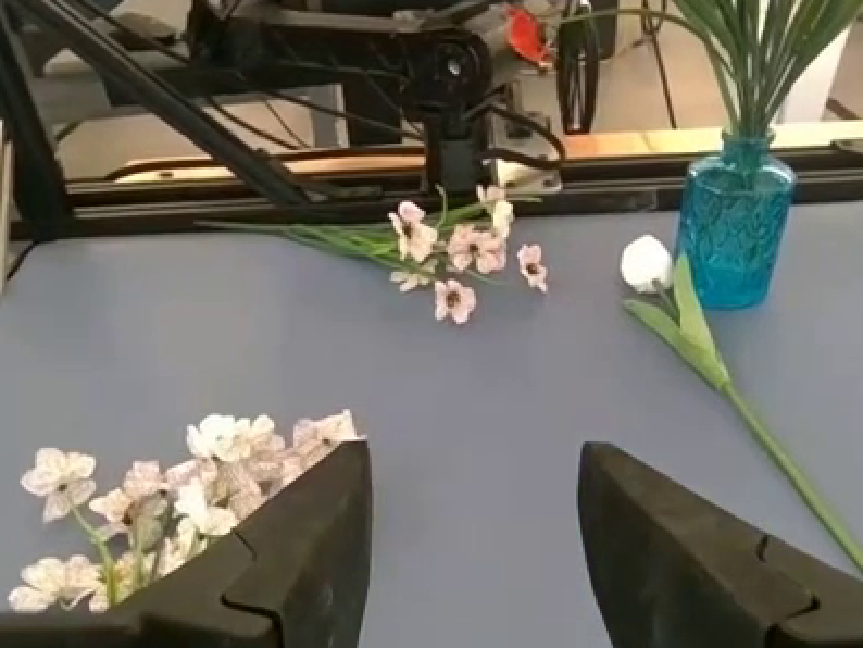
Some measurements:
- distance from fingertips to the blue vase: 38 centimeters
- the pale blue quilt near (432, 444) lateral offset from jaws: can't see any pale blue quilt
